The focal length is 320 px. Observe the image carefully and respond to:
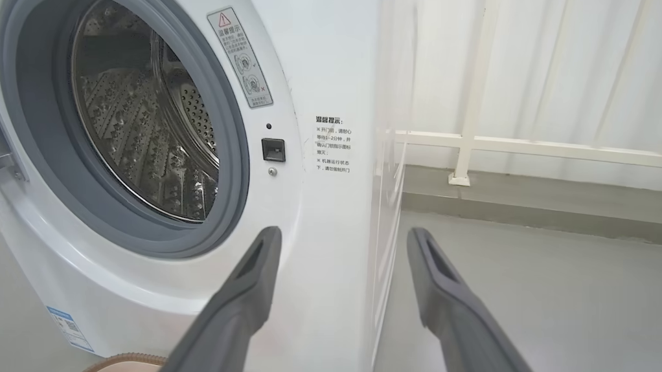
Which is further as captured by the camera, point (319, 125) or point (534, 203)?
point (534, 203)

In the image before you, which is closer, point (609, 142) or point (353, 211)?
point (353, 211)

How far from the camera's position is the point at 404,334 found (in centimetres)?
65.3

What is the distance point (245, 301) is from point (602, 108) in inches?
54.56

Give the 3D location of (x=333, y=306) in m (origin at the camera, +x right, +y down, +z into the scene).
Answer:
(0.001, 0.133, 0.337)

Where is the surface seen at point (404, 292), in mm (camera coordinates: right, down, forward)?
(180, 265, 767)

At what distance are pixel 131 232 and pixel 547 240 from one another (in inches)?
43.35

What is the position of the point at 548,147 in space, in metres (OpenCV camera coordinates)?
(0.742, -0.133, 1.081)

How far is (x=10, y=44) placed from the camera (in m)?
0.345

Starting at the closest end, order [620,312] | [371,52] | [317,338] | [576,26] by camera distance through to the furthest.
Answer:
[371,52]
[317,338]
[620,312]
[576,26]

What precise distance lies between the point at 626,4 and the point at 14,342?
184.6cm

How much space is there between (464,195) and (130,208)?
994 millimetres

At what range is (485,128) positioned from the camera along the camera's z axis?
3.875 feet

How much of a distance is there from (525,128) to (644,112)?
37.2 centimetres

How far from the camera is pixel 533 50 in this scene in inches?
41.26

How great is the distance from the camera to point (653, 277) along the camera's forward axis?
80.0 centimetres

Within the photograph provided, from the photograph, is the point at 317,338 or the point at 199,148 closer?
the point at 317,338

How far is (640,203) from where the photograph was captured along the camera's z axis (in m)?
1.027

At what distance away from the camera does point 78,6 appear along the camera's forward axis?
367 mm

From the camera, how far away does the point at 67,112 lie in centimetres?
44.9

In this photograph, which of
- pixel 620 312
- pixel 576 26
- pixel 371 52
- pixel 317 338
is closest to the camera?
pixel 371 52

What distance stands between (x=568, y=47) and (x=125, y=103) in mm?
1261

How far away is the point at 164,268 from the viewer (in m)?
0.427
